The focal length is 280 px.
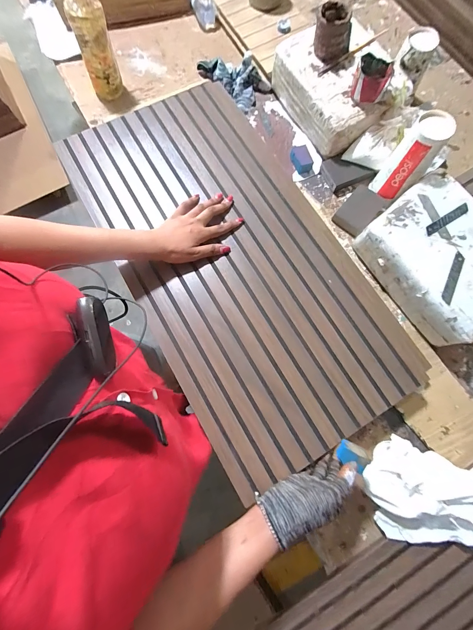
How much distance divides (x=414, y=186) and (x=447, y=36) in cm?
53.3

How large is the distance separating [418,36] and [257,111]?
35.9 cm

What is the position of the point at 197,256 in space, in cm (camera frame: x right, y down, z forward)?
(-7.0, -10.6, 49.9)

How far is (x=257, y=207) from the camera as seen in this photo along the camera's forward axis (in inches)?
21.76

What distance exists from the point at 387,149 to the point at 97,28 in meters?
0.68

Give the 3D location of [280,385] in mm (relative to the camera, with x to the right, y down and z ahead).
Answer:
(73, 119, 464)

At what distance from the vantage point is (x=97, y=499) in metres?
0.18

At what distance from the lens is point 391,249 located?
0.51 metres

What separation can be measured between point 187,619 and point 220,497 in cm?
19.7

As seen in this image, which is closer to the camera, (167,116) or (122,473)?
(122,473)

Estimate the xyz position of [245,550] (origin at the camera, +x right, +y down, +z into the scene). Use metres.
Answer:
(0.010, 0.276, 0.324)

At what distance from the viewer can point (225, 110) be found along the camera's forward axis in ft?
2.07

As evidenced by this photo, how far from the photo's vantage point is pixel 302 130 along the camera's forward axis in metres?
0.68

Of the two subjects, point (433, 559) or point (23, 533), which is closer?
point (23, 533)

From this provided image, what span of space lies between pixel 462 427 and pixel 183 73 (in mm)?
1067

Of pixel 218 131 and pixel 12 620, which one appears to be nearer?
pixel 12 620

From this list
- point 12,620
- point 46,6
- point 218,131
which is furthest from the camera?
point 46,6

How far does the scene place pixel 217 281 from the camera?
50.7 cm

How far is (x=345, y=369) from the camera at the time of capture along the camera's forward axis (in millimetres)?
480

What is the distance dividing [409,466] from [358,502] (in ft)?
0.36

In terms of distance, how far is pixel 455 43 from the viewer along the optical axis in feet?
2.31

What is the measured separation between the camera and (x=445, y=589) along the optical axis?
44.3cm

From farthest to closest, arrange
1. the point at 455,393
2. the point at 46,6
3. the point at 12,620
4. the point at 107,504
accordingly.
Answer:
the point at 46,6, the point at 455,393, the point at 107,504, the point at 12,620
